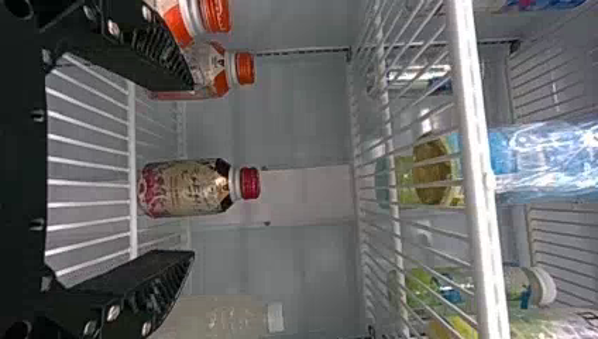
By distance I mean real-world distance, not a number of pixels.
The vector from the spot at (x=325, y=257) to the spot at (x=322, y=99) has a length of 26 cm.
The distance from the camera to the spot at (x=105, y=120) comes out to 31 cm.
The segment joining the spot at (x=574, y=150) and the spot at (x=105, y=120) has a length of 41 cm.
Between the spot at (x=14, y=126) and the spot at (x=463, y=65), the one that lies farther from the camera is the spot at (x=463, y=65).
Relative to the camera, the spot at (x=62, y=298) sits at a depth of 9 cm.
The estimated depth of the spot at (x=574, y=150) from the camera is 22 cm.
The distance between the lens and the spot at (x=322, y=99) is 52 cm.
